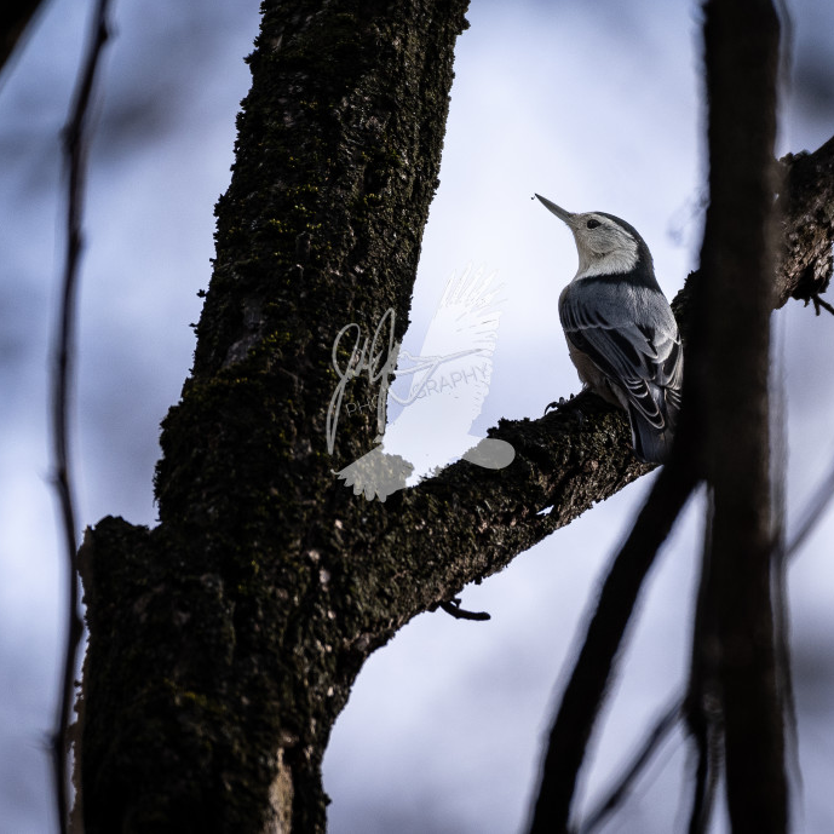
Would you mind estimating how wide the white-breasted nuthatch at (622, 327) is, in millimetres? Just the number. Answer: 48
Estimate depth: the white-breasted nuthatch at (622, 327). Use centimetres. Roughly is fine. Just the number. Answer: 71
